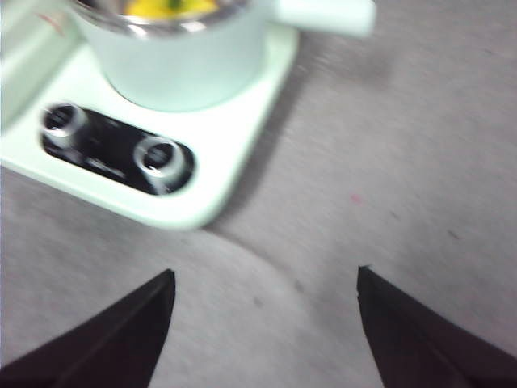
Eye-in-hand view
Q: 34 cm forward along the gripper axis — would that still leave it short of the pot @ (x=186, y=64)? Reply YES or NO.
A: NO.
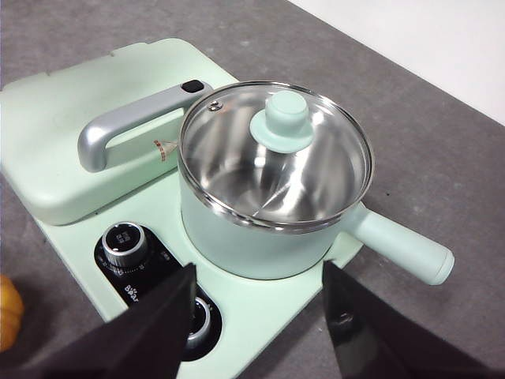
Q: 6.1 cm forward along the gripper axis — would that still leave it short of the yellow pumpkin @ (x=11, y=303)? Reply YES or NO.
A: YES.
